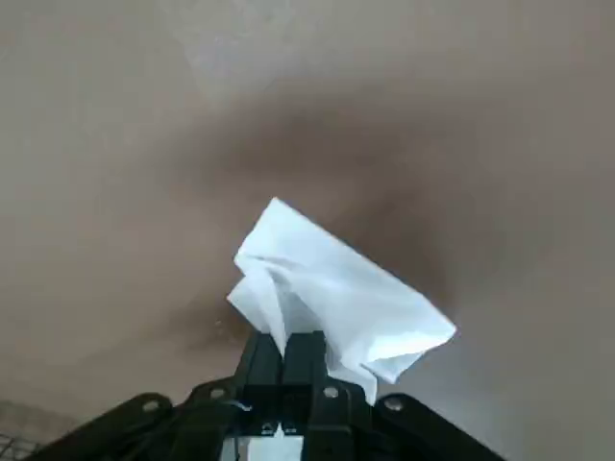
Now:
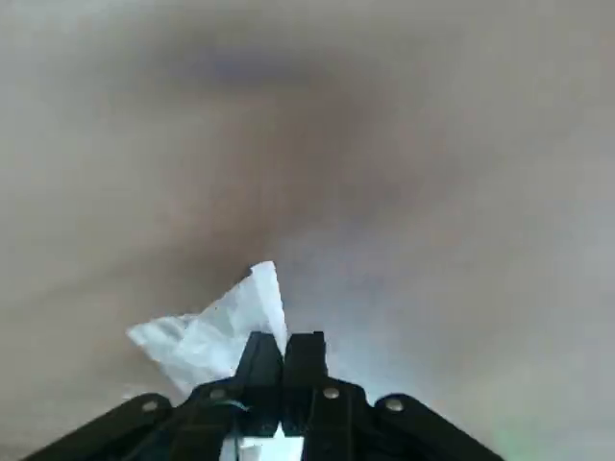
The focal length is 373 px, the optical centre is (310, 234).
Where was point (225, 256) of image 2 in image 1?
[309, 201]
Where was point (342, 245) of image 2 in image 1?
[431, 188]
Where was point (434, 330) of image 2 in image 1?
[535, 301]
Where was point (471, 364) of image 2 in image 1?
[582, 351]
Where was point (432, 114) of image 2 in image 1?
[527, 33]
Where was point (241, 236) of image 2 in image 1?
[327, 178]
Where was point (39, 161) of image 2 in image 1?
[146, 98]
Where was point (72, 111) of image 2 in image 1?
[180, 46]
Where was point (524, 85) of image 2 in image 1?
out of view
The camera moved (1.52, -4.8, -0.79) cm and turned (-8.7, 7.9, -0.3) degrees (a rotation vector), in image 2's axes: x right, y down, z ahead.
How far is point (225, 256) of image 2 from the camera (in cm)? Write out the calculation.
In image 1: (309, 201)
Lens distortion: small
Corrected for the turn = (309, 201) rotated by (8.7, -7.9, 0.3) degrees = (257, 142)
Shift in y = 142 - 256 = -114 px
Pixels from centre = 142 - 234 = -92 px
Depth = (focal length * move down - pixels from centre * move ahead) / shift = (373 * (-4.8) - (-92) * (-0.79)) / (-114) = (-1790.4 - 72.68) / (-114) = -1863.08 / (-114) = 16.3 cm
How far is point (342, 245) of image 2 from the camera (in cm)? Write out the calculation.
In image 1: (431, 188)
Lens distortion: small
Corrected for the turn = (431, 188) rotated by (8.7, -7.9, 0.3) degrees = (379, 132)
Shift in y = 132 - 245 = -113 px
Pixels from centre = 132 - 234 = -102 px
Depth = (focal length * move down - pixels from centre * move ahead) / shift = (373 * (-4.8) - (-102) * (-0.79)) / (-113) = (-1790.4 - 80.58) / (-113) = -1870.98 / (-113) = 16.6 cm
